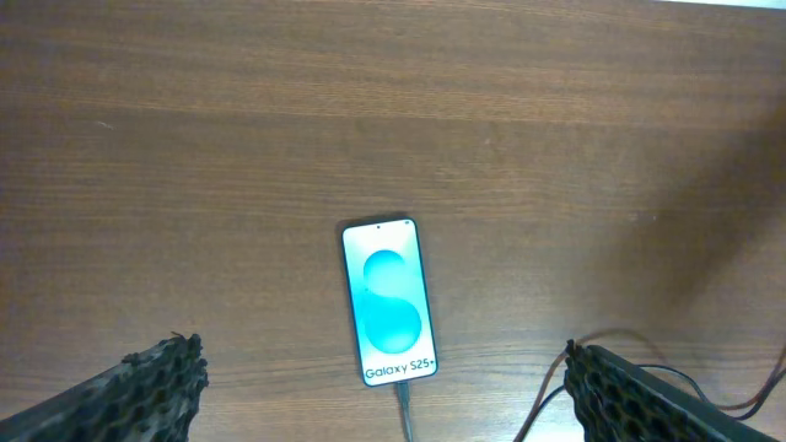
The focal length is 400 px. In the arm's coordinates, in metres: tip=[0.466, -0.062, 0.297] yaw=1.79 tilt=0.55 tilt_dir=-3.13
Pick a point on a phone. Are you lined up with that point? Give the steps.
Phone: pixel (386, 276)
Going straight down, the gripper lands at: (354, 279)
Error right in the picture ≈ 0.030 m
Error up in the picture ≈ 0.003 m
Picture right, in the arm's axes = (cos(yaw), sin(yaw)) = (cos(1.79), sin(1.79)) = (-0.217, 0.976)
Picture up, in the arm's axes = (-sin(yaw), cos(yaw)) = (-0.976, -0.217)
Move = error right · picture right + error up · picture up = 0.030 · (-0.217, 0.976) + 0.003 · (-0.976, -0.217) = (-0.009, 0.029) m
Target = tip + move = (0.466, -0.062) + (-0.009, 0.029) = (0.457, -0.033) m
Length of the move = √((-0.009)² + 0.029²) = 0.030 m
Lined up (within 0.02 m)? 0.030 ≥ 0.02, so no
